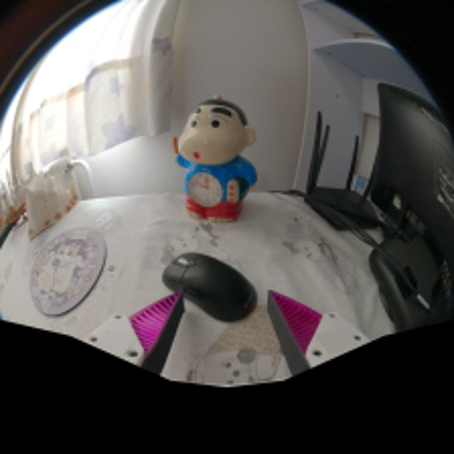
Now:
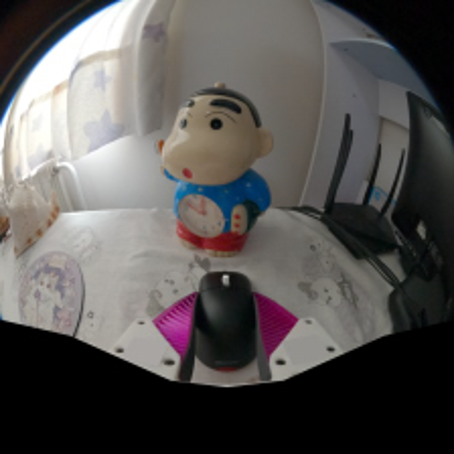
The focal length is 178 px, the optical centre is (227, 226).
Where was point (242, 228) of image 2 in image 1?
[235, 196]
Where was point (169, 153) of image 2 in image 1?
[183, 143]
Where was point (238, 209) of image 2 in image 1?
[232, 182]
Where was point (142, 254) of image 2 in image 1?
[158, 223]
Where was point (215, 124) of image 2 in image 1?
[215, 124]
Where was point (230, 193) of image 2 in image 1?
[226, 171]
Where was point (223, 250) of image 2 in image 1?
[222, 217]
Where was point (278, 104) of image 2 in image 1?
[268, 108]
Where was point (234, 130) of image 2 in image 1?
[227, 128]
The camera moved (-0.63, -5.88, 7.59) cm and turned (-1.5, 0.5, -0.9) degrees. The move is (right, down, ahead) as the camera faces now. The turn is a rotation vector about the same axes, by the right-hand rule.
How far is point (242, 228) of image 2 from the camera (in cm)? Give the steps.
Match in image 1: (235, 196)
Lens distortion: small
Corrected for the turn = (235, 196) rotated by (1.5, -0.5, 0.9) degrees = (234, 191)
Parallax in y = 191 - 228 = -37 px
Pixels from centre = 191 - 226 = -35 px
Depth = (focal length * move down - pixels from centre * move ahead) / parallax = (178 * (-5.88) - (-35) * 7.59) / (-37) = (-1046.64 - (-265.65)) / (-37) = -780.99 / (-37) = 21.1 cm
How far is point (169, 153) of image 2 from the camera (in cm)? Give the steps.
Match in image 1: (183, 143)
Lens distortion: too large to triangulate
Depth ~ 16.4 cm
